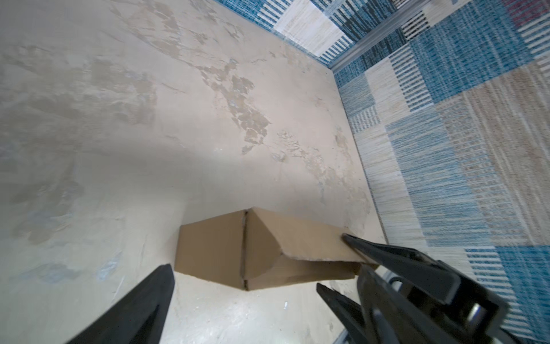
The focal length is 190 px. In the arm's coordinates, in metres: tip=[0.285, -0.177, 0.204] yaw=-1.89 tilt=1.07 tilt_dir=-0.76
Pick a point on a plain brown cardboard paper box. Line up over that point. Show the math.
Plain brown cardboard paper box: at (253, 248)
Going straight down, the gripper lands at: (161, 270)
Error right in the picture ≈ 0.016 m
Error up in the picture ≈ 0.015 m
Picture right, in the arm's axes = (cos(yaw), sin(yaw)) = (cos(-1.89), sin(-1.89)) = (-0.314, -0.949)
Picture up, in the arm's axes = (-sin(yaw), cos(yaw)) = (0.949, -0.314)
Move = error right × picture right + error up × picture up = 0.016 × (-0.314, -0.949) + 0.015 × (0.949, -0.314) = (0.009, -0.020) m
New position = tip + move = (0.285, -0.177) + (0.009, -0.020) = (0.294, -0.197) m
Distance to move = √(0.009² + (-0.020)²) = 0.022 m
Lined up already (within 0.02 m)? 0.022 ≥ 0.02, so no
